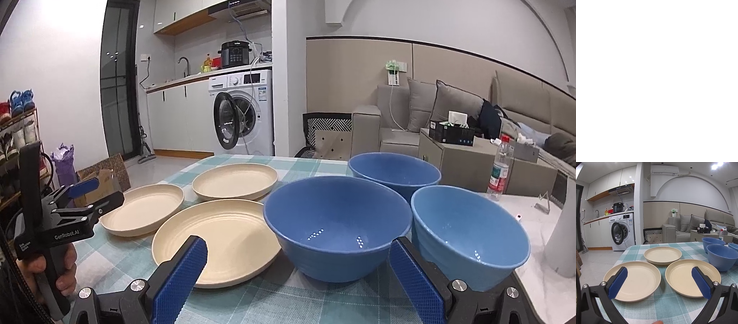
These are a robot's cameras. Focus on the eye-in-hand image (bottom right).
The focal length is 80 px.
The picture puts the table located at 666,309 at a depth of 0.13 meters.
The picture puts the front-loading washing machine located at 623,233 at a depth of 1.34 meters.
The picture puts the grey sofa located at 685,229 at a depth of 1.82 meters.
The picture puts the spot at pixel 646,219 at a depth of 2.06 meters.
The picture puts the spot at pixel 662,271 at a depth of 0.28 meters.
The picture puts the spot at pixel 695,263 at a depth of 0.29 meters.
